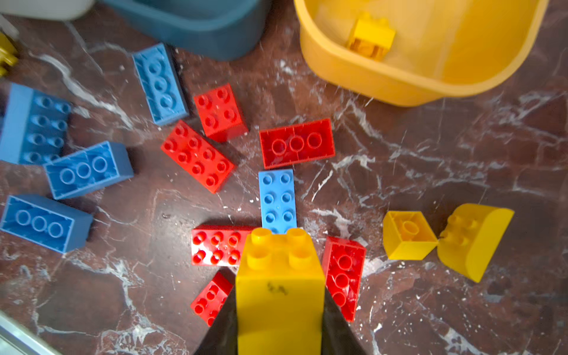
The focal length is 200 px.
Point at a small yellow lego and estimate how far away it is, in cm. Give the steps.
Position in the image: (281, 279)
Edge pixels: (235, 291), (324, 291)
Span in pixels = 324 − 235 = 89 px
Physical span ≈ 3.1 cm
Distance = focal length × physical span ÷ span in pixels = 200 × 3.1 ÷ 89 = 7.0 cm
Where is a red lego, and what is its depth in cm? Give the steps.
Position in the image: (186, 147)
Edge pixels: (170, 134), (224, 180)
Span in pixels = √((224 − 170)² + (180 − 134)²) = 71 px
Physical span ≈ 6.4 cm
Distance = focal length × physical span ÷ span in pixels = 200 × 6.4 ÷ 71 = 18.0 cm
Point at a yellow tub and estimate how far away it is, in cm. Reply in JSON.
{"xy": [462, 43], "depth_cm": 18.0}
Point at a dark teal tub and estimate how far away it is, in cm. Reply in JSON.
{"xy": [217, 28], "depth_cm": 13.4}
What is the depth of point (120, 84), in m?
0.202
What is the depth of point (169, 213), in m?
0.204
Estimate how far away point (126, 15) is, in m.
0.148
